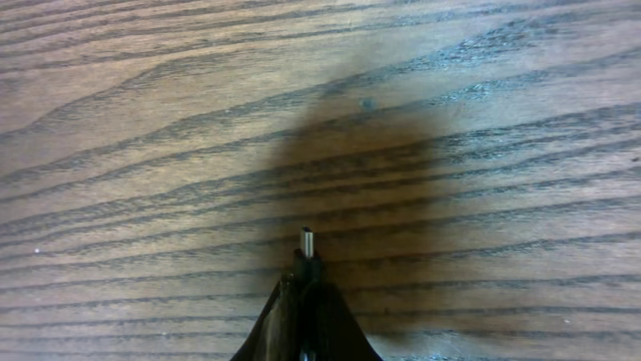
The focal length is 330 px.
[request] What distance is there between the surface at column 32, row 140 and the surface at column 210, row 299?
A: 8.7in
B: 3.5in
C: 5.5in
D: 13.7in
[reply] B
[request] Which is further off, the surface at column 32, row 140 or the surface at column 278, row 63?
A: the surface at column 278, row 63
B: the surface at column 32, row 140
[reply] B
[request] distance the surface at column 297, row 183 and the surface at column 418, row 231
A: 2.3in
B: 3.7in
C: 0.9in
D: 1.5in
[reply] D
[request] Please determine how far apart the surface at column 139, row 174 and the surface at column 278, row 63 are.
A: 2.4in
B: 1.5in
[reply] A
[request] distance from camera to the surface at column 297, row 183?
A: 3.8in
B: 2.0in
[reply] A
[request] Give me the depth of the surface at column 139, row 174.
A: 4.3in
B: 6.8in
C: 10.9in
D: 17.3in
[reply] A
